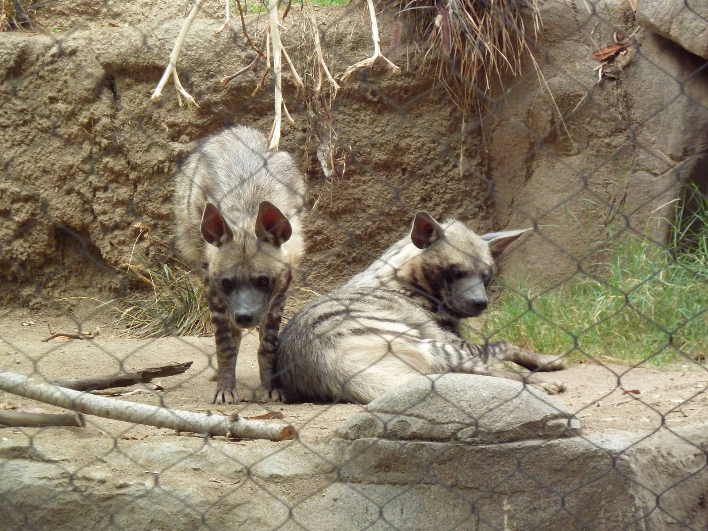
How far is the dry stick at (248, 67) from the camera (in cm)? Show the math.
Opposite edges: (266, 35), (221, 85)
True span: about 20.4 cm
Span in pixels = sqrt((266 - 221)^2 + (85 - 35)^2) = 67 px
Focal length: about 3220 px
Distance from the camera = focal length * true span / span in pixels = 3220 * 20.4 / 67 = 980.4 cm
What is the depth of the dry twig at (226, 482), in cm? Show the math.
Opposite edges: (208, 480), (243, 480)
True span: about 7.2 cm
Span in pixels = 243 - 208 = 35 px
Distance from the camera = focal length * true span / span in pixels = 3220 * 7.2 / 35 = 662.4 cm
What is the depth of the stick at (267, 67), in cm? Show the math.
Opposite edges: (269, 24), (253, 96)
True span: about 22.4 cm
Span in pixels = sqrt((269 - 253)^2 + (96 - 24)^2) = 74 px
Distance from the camera = focal length * true span / span in pixels = 3220 * 22.4 / 74 = 974.7 cm
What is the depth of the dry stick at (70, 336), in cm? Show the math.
Opposite edges: (44, 337), (98, 334)
True span: about 16.1 cm
Span in pixels = sqrt((98 - 44)^2 + (337 - 334)^2) = 54 px
Distance from the camera = focal length * true span / span in pixels = 3220 * 16.1 / 54 = 960.0 cm
